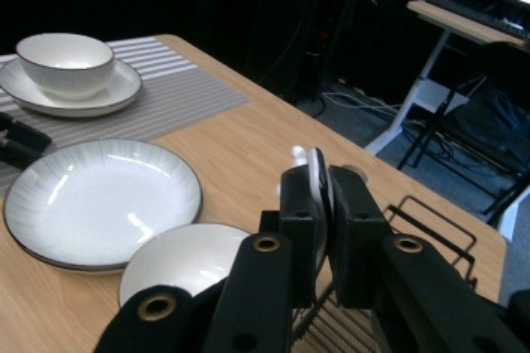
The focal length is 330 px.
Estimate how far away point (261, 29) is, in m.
1.559
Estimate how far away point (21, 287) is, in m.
0.284
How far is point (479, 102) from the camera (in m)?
1.245
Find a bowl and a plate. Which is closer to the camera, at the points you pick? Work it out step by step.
Bowl: at (66, 59), depth ≈ 49.1 cm
Plate: at (107, 192), depth ≈ 36.9 cm
Depths: 36.9 < 49.1
Closer to the camera: plate
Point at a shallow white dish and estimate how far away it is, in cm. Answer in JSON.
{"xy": [186, 258], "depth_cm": 26.5}
